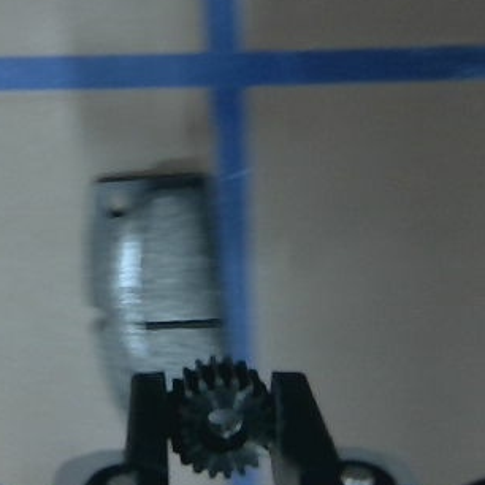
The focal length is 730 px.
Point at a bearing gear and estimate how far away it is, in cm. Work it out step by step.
Position in the image: (222, 408)
Endpoints: (172, 419), (272, 415)
Apparent size = √((272 - 172)² + (419 - 415)²) = 100 px
True size ≈ 1.9 cm
Distance from the camera = focal length × true size / apparent size = 730 × 1.9 / 100 = 13.9 cm
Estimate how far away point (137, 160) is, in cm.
21.9
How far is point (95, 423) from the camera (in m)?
0.248
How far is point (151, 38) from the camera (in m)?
0.208
